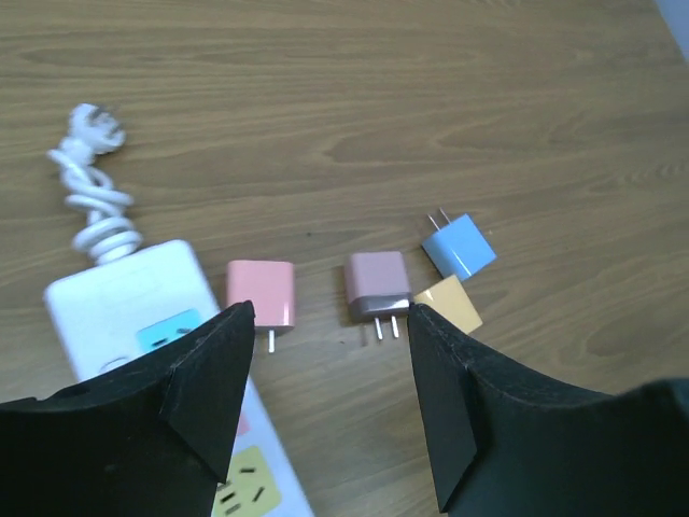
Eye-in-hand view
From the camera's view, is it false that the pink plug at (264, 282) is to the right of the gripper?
Yes
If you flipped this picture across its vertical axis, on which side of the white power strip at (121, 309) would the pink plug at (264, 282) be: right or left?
Left
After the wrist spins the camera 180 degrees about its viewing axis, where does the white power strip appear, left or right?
Right
